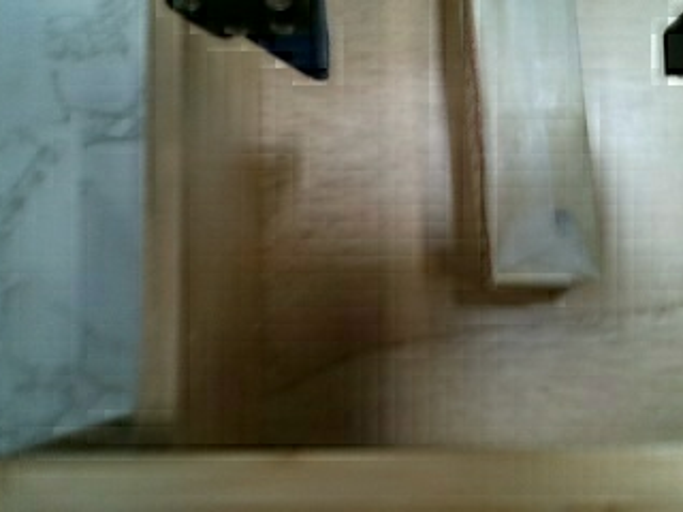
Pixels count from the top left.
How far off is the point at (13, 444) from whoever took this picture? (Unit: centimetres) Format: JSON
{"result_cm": 25.8}

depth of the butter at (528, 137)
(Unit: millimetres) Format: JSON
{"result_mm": 190}

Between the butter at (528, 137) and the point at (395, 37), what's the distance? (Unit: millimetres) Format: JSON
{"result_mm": 68}

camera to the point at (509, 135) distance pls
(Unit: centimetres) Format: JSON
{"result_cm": 19.0}

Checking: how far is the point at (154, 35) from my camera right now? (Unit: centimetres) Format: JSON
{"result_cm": 14.7}

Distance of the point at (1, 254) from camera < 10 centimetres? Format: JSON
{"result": false}

